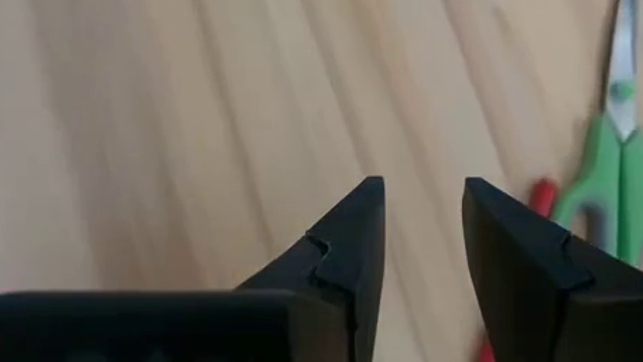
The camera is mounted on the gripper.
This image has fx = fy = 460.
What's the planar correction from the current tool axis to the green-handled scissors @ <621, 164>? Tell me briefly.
Move the gripper 9.2 centimeters right and 3.4 centimeters down.
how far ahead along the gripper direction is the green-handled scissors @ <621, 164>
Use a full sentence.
The green-handled scissors @ <621, 164> lie ahead of the gripper tips, along the gripper axis, by 8.4 centimeters.
